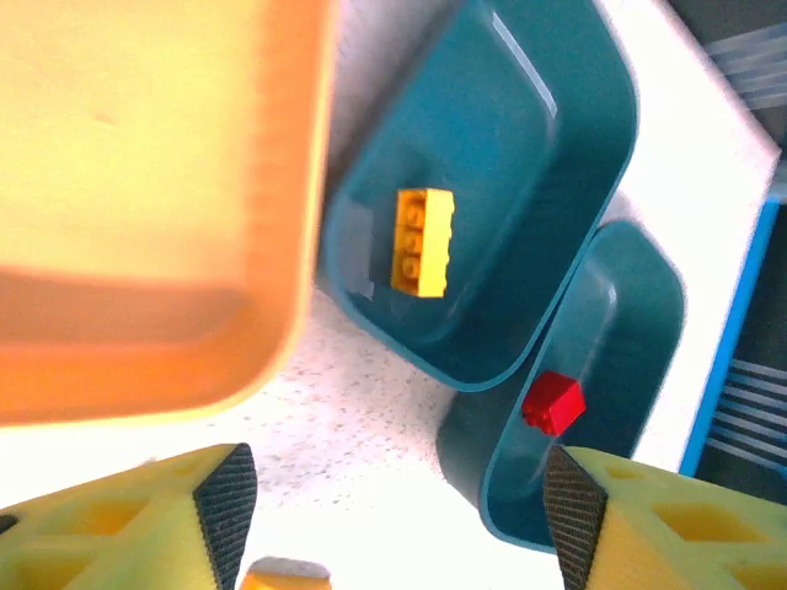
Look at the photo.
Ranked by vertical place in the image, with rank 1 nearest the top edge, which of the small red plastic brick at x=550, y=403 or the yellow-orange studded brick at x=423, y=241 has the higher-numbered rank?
the small red plastic brick
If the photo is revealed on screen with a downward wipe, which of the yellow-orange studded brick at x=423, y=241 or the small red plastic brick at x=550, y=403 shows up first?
the yellow-orange studded brick
